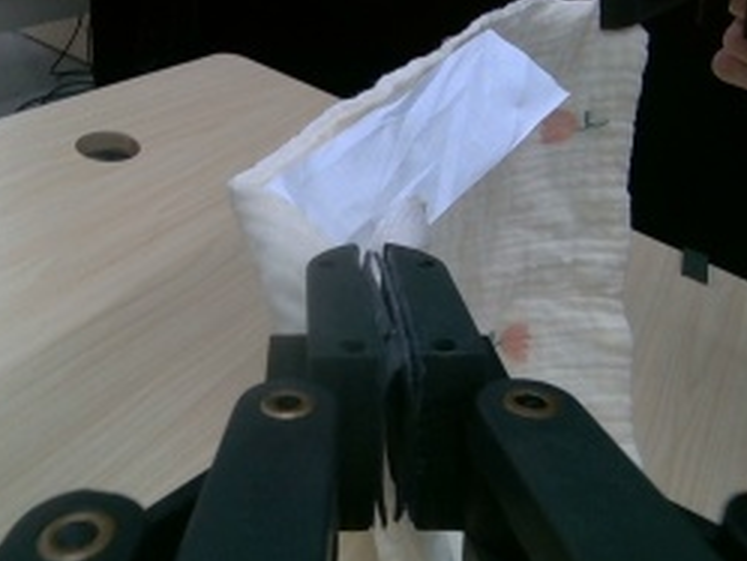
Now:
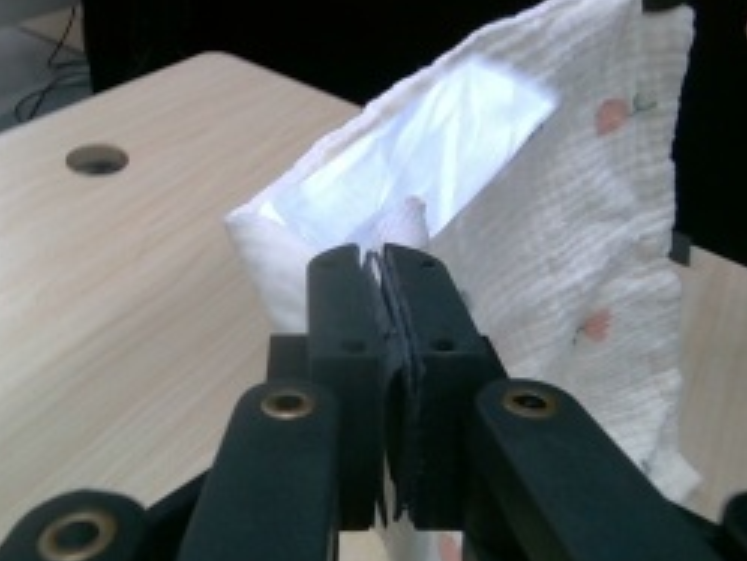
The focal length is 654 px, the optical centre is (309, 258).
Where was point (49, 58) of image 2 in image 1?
[52, 66]
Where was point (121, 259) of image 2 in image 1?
[130, 243]
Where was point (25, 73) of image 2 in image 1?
[27, 78]
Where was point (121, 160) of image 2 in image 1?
[133, 149]
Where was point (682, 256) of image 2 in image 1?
[700, 274]
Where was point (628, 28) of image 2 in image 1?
moved
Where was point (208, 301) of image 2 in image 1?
[219, 290]
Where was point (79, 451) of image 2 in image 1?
[81, 433]
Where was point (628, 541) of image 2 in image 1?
on the gripper
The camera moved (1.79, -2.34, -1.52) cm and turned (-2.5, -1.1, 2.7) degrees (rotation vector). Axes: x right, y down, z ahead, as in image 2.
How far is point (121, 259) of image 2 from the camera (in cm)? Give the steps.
Same point in image 1: (130, 243)
Lens distortion: small
Corrected for the turn = (130, 243) rotated by (2.5, 1.1, -2.7) degrees = (142, 223)
Disparity in y = 223 - 259 = -36 px
Pixels from centre = 223 - 258 = -35 px
Depth = (focal length × move down - pixels from centre × move ahead) / disparity = (654 × (-2.34) - (-35) × (-1.52)) / (-36) = (-1530.36 - 53.2) / (-36) = -1583.56 / (-36) = 44.0 cm
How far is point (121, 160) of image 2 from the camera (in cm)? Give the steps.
Same point in image 1: (133, 149)
Lens distortion: small
Corrected for the turn = (133, 149) rotated by (2.5, 1.1, -2.7) degrees = (139, 128)
Disparity in y = 128 - 160 = -32 px
Pixels from centre = 128 - 258 = -130 px
Depth = (focal length × move down - pixels from centre × move ahead) / disparity = (654 × (-2.34) - (-130) × (-1.52)) / (-32) = (-1530.36 - 197.6) / (-32) = -1727.96 / (-32) = 54.0 cm
